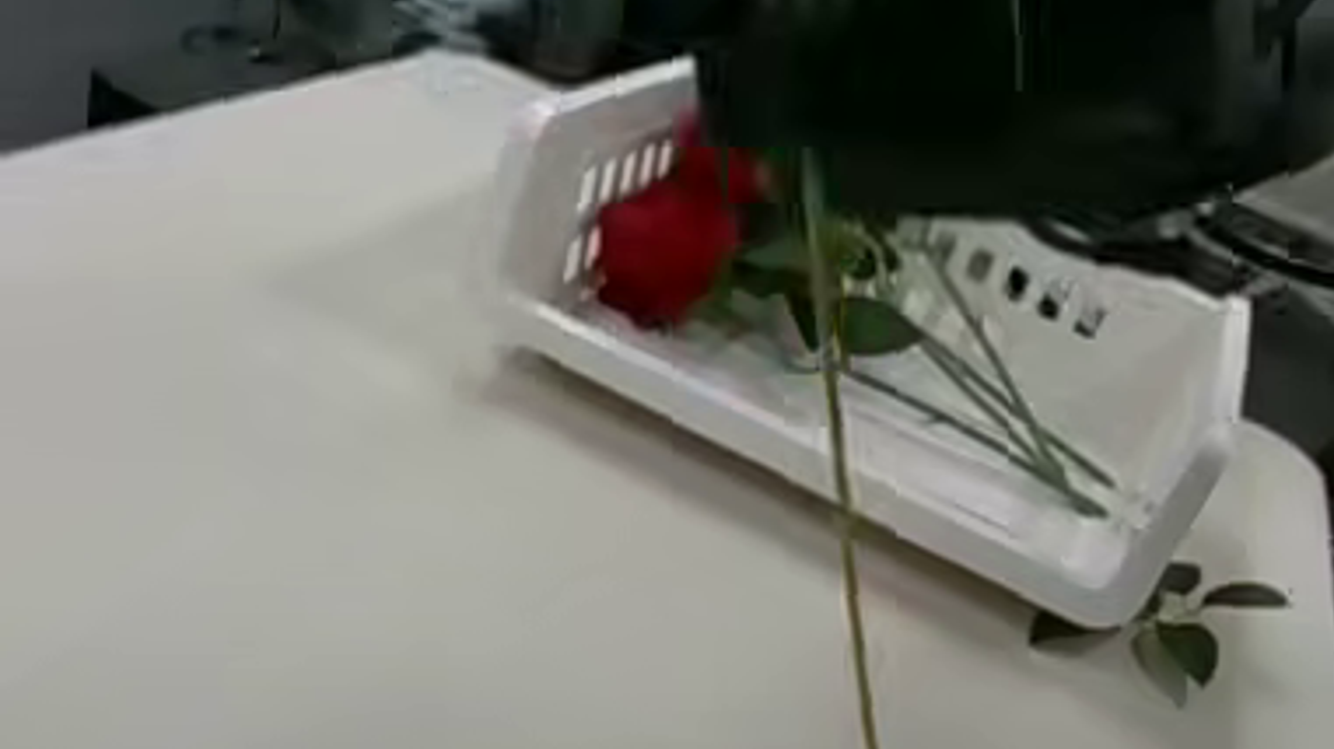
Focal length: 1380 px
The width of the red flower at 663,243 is 81 mm.
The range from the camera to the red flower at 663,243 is 726 mm.
